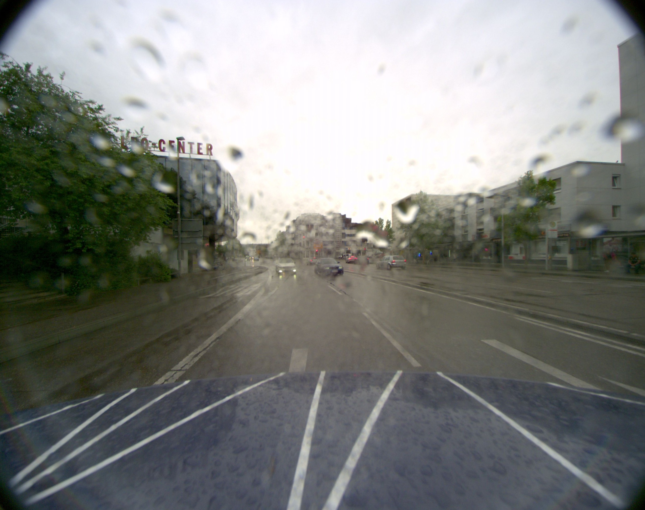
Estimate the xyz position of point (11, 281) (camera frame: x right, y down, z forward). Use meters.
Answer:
(-12.81, 0.96, 9.29)

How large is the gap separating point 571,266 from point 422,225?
17.9 metres

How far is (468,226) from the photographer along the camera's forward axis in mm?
32458

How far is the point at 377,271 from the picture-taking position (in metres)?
20.9

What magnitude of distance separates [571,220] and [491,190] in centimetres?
962

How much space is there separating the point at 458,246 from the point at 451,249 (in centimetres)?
150

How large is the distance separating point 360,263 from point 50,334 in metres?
34.6

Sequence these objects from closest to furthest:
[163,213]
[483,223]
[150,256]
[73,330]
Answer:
[73,330] < [163,213] < [150,256] < [483,223]

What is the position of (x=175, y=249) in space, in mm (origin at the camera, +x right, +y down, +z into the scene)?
(-13497, -717, 20541)

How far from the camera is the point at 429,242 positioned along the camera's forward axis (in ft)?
105

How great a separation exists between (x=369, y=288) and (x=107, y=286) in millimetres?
12971

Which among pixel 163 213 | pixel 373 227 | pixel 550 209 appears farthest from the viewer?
pixel 373 227

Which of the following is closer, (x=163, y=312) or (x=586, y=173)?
(x=163, y=312)

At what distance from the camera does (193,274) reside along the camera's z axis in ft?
74.0

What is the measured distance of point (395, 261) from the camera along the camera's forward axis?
2168 centimetres

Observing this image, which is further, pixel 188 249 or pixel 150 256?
pixel 188 249

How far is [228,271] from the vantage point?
89.8 feet

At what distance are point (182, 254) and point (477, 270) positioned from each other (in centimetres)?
2578

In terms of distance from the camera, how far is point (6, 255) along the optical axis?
30.5 ft

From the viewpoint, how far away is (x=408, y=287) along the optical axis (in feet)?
37.0

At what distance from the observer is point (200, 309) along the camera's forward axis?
779cm

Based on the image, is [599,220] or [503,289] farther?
[599,220]

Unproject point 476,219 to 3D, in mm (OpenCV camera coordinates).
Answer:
(20524, -5093, 30421)
